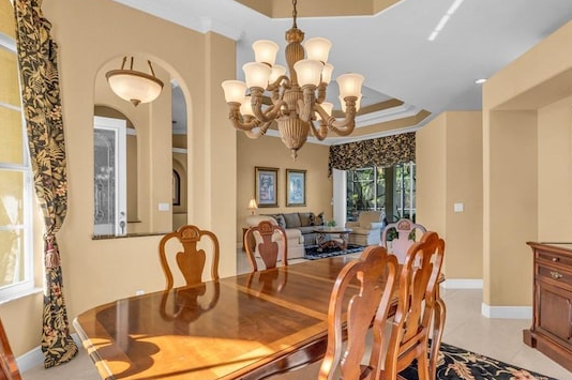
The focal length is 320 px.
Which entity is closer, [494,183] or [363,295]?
[363,295]

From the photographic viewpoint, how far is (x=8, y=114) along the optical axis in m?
2.56

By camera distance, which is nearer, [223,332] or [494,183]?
[223,332]

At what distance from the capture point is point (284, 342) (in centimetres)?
117

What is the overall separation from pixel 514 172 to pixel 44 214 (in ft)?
14.3

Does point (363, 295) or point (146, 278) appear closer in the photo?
point (363, 295)

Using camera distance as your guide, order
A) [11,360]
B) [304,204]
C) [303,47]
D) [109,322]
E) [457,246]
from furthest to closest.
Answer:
[304,204] > [457,246] > [303,47] > [109,322] > [11,360]

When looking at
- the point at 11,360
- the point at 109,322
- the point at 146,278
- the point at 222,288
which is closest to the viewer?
the point at 11,360

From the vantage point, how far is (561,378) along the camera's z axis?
2177mm

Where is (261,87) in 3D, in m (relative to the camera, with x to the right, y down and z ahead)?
(-0.14, -0.63, 2.03)

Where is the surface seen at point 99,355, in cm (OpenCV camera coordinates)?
(-63, 56, 110)

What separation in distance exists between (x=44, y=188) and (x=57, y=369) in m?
1.34

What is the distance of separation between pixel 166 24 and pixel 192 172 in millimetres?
1458

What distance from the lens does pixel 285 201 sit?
8896 millimetres

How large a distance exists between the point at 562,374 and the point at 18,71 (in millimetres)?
4608

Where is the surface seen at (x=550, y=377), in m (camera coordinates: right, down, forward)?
(1.91, 1.36, 2.19)

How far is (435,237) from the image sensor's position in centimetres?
163

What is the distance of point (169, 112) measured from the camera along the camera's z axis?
493 cm

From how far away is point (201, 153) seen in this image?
346cm

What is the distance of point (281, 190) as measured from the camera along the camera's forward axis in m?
8.85

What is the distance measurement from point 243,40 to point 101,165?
110 inches

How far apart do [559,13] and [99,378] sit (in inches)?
192

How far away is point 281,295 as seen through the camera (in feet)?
5.67
